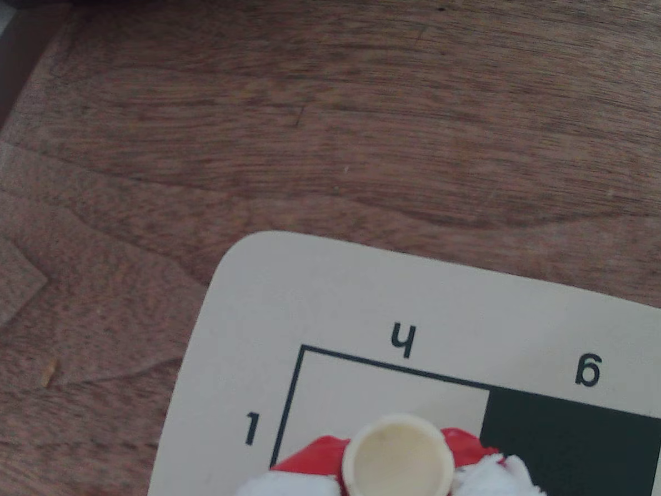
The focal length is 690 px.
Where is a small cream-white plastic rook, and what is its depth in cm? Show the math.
Pixel: (399, 457)
Endpoints: (342, 477), (452, 477)
Span in the image = 452 - 342 = 110 px
Physical span: about 1.7 cm
Distance = focal length * physical span / span in the image = 690 * 1.7 / 110 = 10.7 cm
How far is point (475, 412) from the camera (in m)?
0.130
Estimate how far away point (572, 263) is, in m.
0.137
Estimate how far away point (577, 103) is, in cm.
14.7
